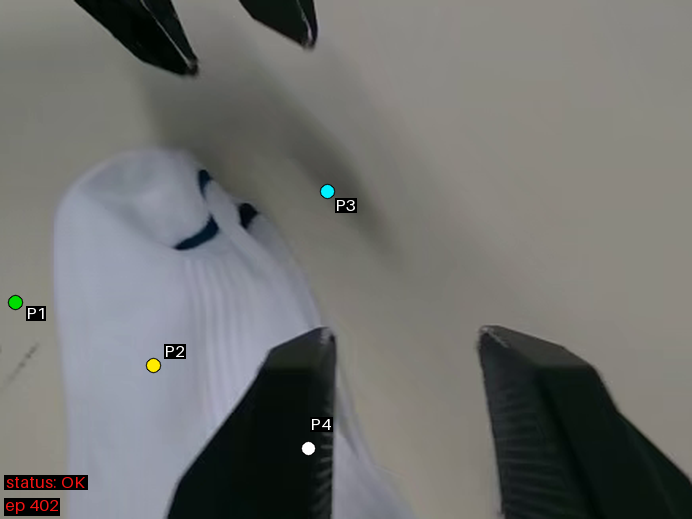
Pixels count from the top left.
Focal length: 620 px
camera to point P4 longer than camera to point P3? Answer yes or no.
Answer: No
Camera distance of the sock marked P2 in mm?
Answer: 185 mm
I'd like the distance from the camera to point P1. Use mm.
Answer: 208 mm
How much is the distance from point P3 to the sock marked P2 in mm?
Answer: 92 mm
